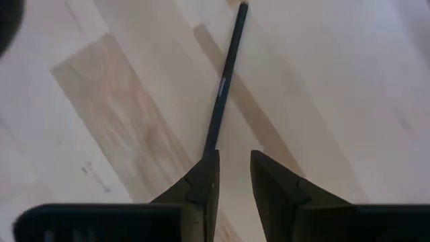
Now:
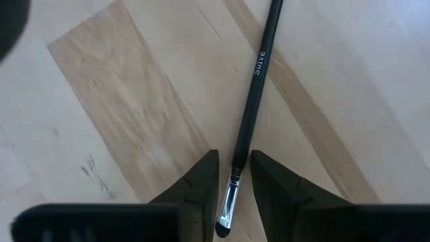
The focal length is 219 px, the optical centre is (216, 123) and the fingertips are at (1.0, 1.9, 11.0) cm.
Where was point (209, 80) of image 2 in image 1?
[183, 99]
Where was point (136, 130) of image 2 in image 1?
[126, 137]
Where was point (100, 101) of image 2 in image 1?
[96, 115]
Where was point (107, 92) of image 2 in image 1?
[102, 108]
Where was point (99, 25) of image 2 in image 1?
[94, 53]
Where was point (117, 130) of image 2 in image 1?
[110, 138]
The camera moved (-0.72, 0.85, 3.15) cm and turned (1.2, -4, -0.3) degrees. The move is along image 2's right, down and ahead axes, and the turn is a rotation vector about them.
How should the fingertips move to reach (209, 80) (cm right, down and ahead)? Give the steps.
In image 1: (183, 99)
Lens distortion: small
With the camera's turn undone = (183, 99) rotated by (-1.2, 4, 0.3) degrees = (199, 104)
Shift in y = 104 - 80 = 24 px
Pixels from centre = 104 - 123 = -19 px
Depth = (focal length * move down - pixels from centre * move ahead) / shift = (219 * 0.85 - (-19) * 3.15) / 24 = (186.15 - (-59.85)) / 24 = 246 / 24 = 10.2 cm
Right of the camera = (x - centre x) * depth / focal length = (209 - 216) * 10.2 / 219 = -0.3 cm
Down from the camera = (y - centre y) * depth / focal length = (80 - 123) * 10.2 / 219 = -2.0 cm
Offset = (right, down, depth) - fingertips = (-0.3, -2.0, 10.2) - (1.0, 1.9, 11.0) = (-1.3, -3.9, -0.8) cm
Between the fingers? no
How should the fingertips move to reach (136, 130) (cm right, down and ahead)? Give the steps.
In image 1: (126, 137)
Lens distortion: small, but there's too little parallax to triangulate reliably
Depth by eye ~ 10.8 cm
Right of the camera = (x - centre x) * depth / focal length = (136 - 216) * 10.8 / 219 = -3.9 cm
Down from the camera = (y - centre y) * depth / focal length = (130 - 123) * 10.8 / 219 = 0.3 cm
Offset = (right, down, depth) - fingertips = (-3.9, 0.3, 10.8) - (1.0, 1.9, 11.0) = (-4.9, -1.6, -0.2) cm
Between the fingers? maybe
